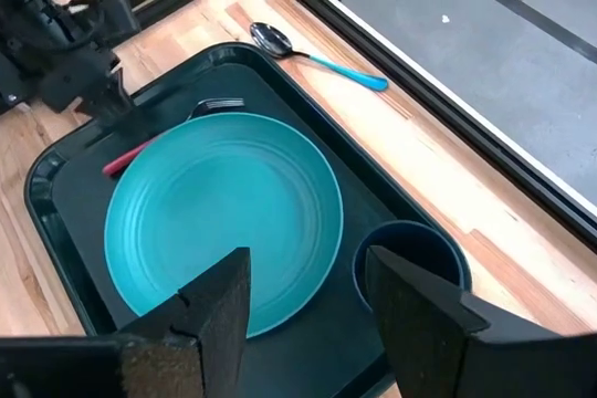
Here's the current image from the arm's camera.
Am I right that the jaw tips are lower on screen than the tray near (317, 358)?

No

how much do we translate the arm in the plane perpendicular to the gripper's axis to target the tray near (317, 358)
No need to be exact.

Right by 3 centimetres, down by 21 centimetres

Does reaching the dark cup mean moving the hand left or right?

Right

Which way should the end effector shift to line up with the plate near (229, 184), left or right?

Left

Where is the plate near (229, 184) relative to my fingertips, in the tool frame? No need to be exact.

Left by 7 centimetres, down by 7 centimetres, forward by 31 centimetres

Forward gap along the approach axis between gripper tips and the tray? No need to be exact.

18 centimetres

